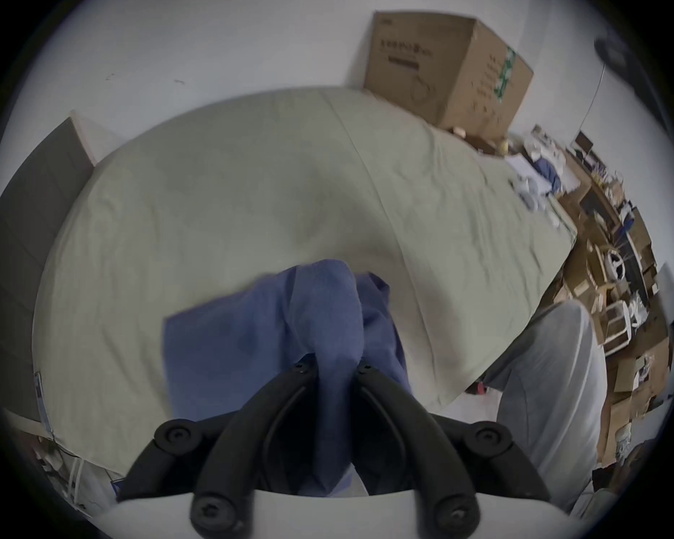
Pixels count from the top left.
| pixel (395, 233) distance from viewpoint | 27.6 centimeters. |
| lens-to-pixel (272, 134) distance | 40.7 centimeters. |
| pixel (356, 339) camera depth | 11.5 centimeters. |
